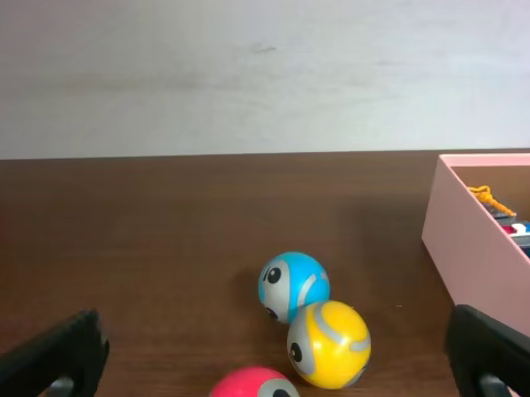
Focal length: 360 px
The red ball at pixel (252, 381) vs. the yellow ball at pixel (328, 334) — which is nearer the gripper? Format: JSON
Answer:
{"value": "red ball"}
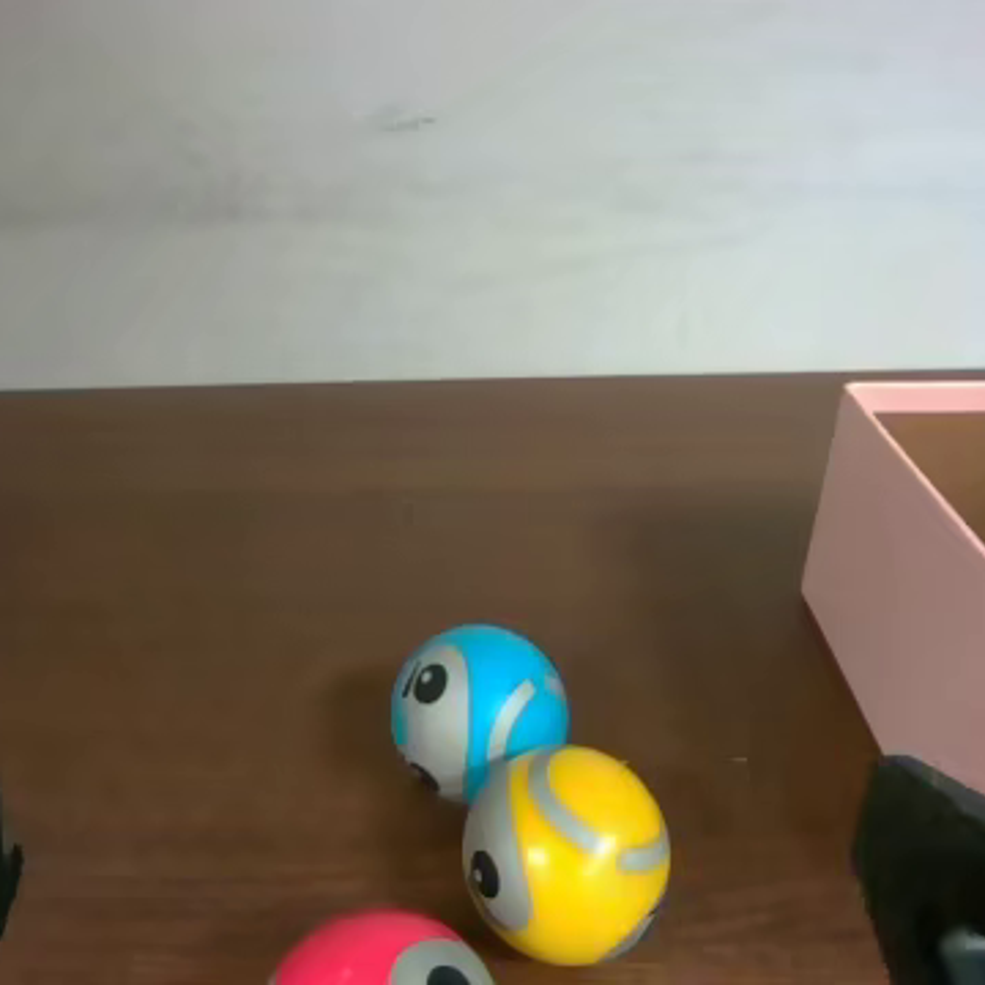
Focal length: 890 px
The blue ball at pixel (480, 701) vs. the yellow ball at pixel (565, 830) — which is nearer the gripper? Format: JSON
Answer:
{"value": "yellow ball"}
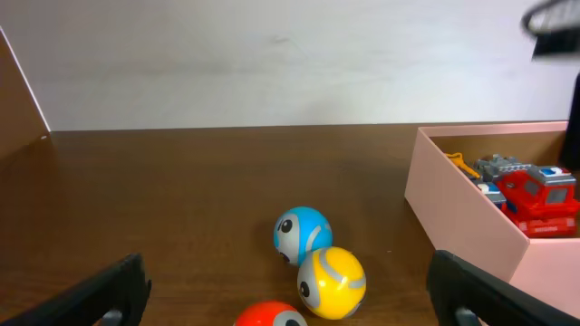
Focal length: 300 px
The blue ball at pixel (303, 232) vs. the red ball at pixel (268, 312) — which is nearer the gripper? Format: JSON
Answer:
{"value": "red ball"}
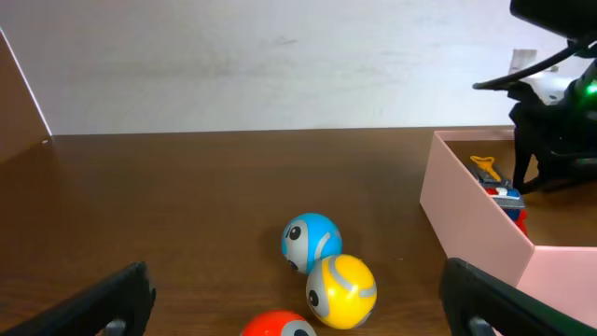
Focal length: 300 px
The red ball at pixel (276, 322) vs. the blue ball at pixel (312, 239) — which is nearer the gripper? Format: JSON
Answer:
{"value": "red ball"}
